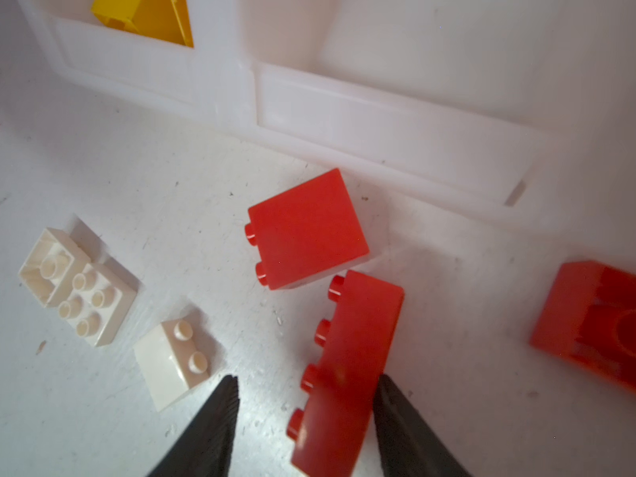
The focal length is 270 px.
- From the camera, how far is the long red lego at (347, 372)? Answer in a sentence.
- The estimated depth of the long red lego at (347, 372) from the camera is 8.8 cm.
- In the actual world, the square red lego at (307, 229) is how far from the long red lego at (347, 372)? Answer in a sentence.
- The real-world distance between the square red lego at (307, 229) and the long red lego at (347, 372) is approximately 4.7 cm.
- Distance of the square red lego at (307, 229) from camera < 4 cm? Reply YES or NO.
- NO
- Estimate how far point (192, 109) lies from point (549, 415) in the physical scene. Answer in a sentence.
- Measured in 3D, the distance from point (549, 415) to point (192, 109) is 18.0 cm.
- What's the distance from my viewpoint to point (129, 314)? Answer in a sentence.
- The distance between the camera and point (129, 314) comes out to 14.3 cm.
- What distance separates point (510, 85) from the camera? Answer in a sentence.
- From the lens, point (510, 85) is about 12.0 cm away.
